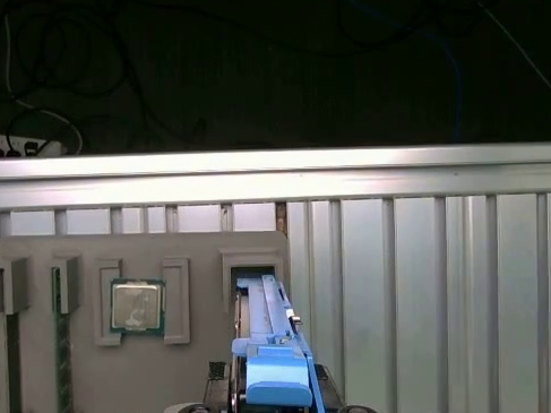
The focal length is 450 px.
Could you tell me the width of the processor chip in cm? Reply in plain English.
=> Close to 3.5 centimeters.
Need depth of the processor chip from the camera. I need it in cm. Reply in plain English.
=> Its depth is about 30.5 centimeters.
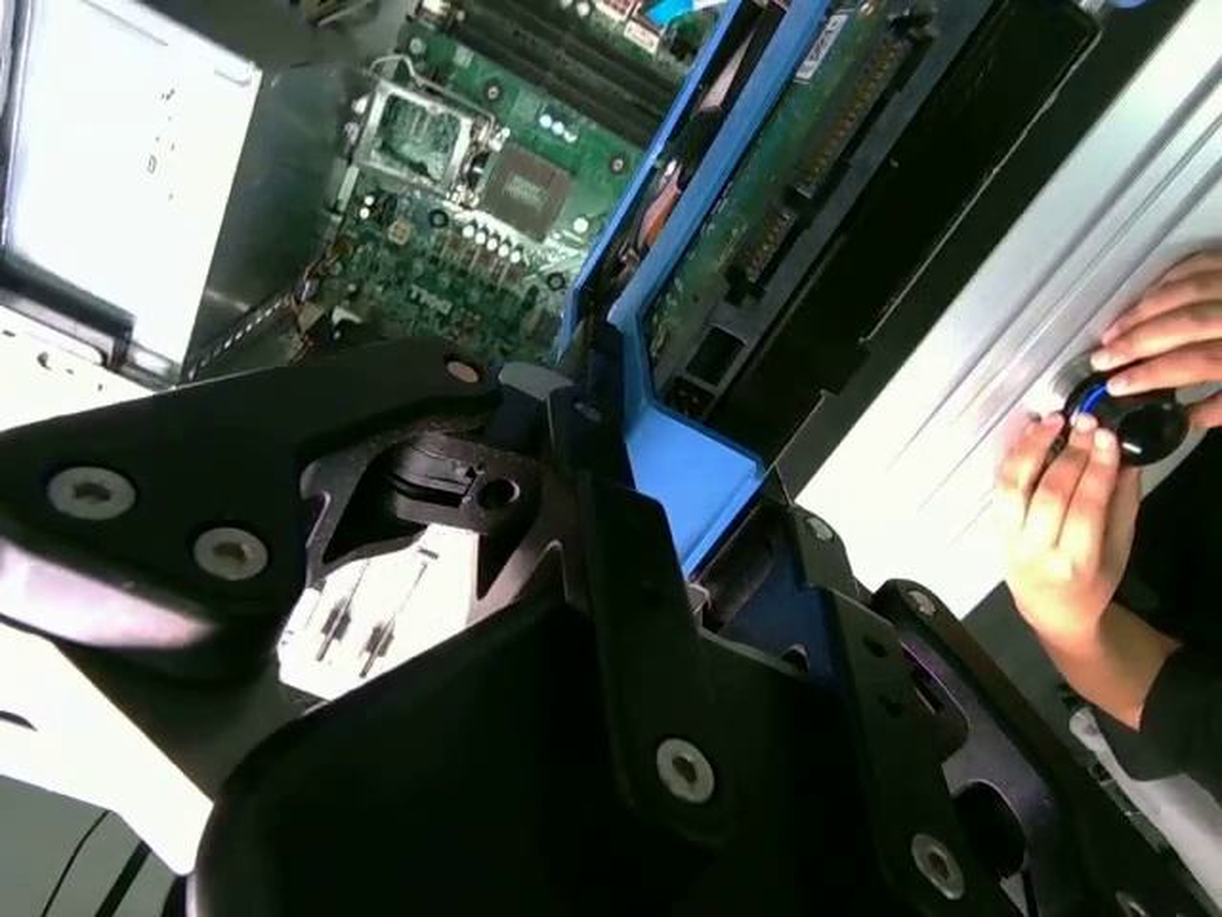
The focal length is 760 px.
Could you tell me the width of the chip at column 527, row 190 in cm? Reply in plain English.
=> Close to 4.1 centimeters.
Need depth of the chip at column 527, row 190 from the camera. I need it in cm. Reply in plain English.
=> Its depth is about 41.6 centimeters.
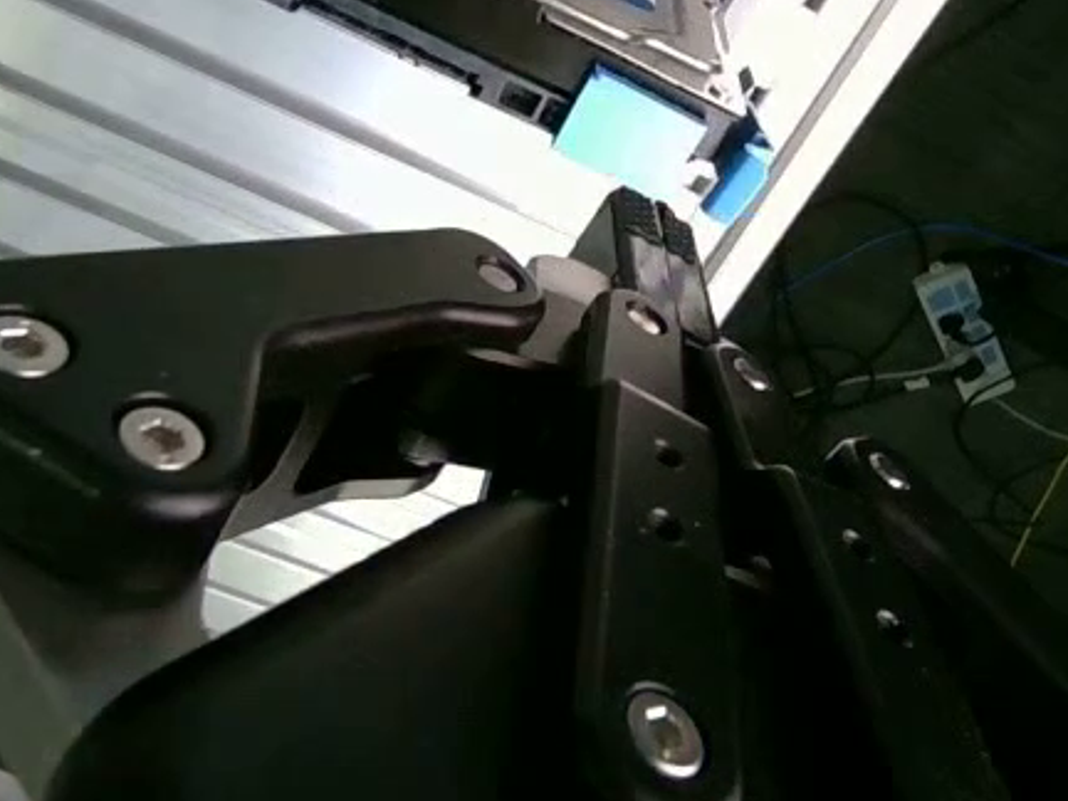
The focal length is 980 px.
Could you tell me the width of the blue block at column 621, row 132 in cm? Reply in plain English.
=> Close to 1.8 centimeters.
Need depth of the power strip from the camera. I need it in cm. Reply in plain English.
=> Its depth is about 134.0 centimeters.
